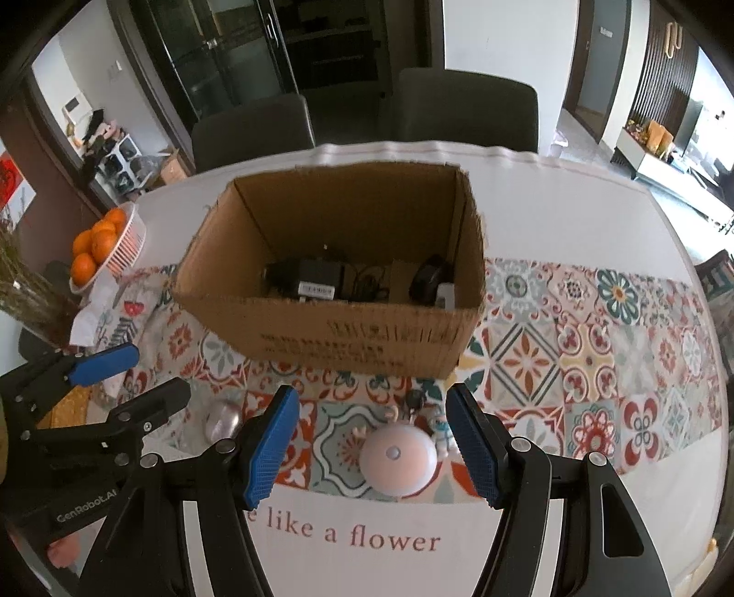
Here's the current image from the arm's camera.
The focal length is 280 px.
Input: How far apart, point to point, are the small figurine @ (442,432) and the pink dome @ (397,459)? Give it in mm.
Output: 49
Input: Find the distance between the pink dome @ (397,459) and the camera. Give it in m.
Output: 0.226
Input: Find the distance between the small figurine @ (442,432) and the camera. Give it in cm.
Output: 24.5
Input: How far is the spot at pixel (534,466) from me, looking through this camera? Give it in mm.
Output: 63
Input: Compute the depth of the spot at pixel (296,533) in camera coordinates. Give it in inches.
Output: 9.0
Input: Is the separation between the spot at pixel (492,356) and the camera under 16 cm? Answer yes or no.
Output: no
